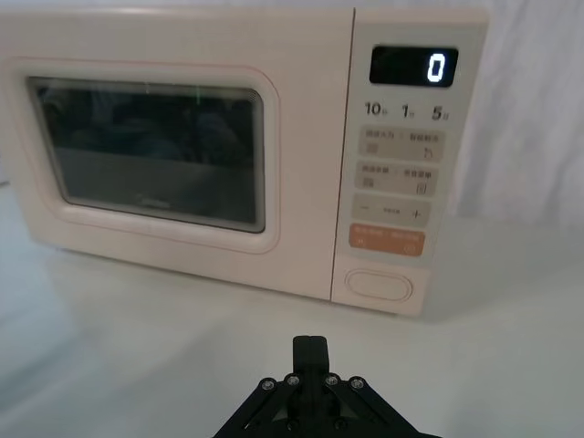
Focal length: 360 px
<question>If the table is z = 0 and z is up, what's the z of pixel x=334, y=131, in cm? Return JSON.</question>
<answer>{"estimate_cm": 17.1}</answer>
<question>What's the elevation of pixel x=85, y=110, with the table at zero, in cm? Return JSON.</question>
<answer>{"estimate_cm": 16.9}</answer>
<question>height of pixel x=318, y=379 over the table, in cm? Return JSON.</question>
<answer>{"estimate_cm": 13.3}</answer>
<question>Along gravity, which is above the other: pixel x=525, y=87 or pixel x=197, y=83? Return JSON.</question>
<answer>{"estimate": "pixel x=197, y=83"}</answer>
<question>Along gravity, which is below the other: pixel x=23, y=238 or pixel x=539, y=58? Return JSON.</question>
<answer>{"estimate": "pixel x=23, y=238"}</answer>
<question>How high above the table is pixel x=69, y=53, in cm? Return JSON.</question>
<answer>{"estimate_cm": 21.5}</answer>
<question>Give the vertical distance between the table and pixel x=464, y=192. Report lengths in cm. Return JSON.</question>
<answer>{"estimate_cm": 0.0}</answer>
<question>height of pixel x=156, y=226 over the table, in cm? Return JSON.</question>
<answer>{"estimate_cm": 6.1}</answer>
